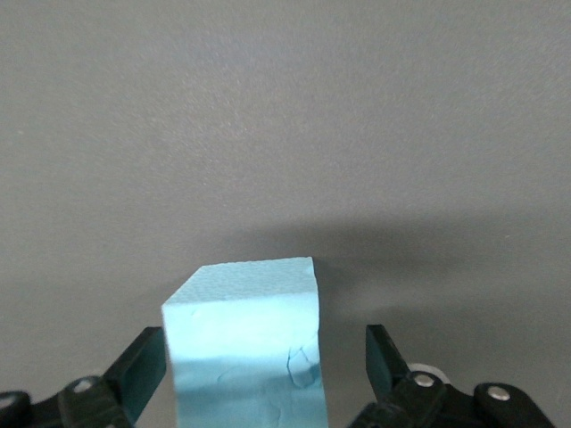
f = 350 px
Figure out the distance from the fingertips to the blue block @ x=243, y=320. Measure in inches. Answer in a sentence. The gap between the jaw tips and the blue block @ x=243, y=320 is about 1.9 in.
